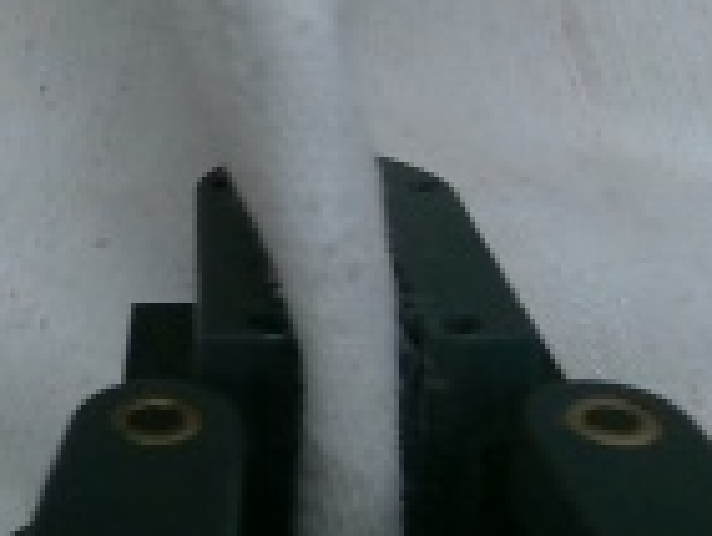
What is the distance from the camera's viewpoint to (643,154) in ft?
0.545

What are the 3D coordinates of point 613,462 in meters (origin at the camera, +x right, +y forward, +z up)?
(0.015, 0.070, -0.012)

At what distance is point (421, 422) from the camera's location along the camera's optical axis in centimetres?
8.0

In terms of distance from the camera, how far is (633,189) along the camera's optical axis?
163mm

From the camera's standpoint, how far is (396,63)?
161 mm

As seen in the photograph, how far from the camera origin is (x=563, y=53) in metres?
0.165

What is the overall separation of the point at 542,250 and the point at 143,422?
0.093m

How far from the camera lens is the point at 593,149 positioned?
6.51 inches

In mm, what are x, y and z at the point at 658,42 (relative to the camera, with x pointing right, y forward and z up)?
(44, 166, 33)

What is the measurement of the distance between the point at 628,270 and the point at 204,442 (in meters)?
0.098

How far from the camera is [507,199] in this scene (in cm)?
15.9

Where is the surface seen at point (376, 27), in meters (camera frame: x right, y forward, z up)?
(0.003, 0.159, 0.035)

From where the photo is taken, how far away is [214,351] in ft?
0.259

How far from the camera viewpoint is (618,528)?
2.52 inches

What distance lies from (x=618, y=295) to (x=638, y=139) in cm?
2.7
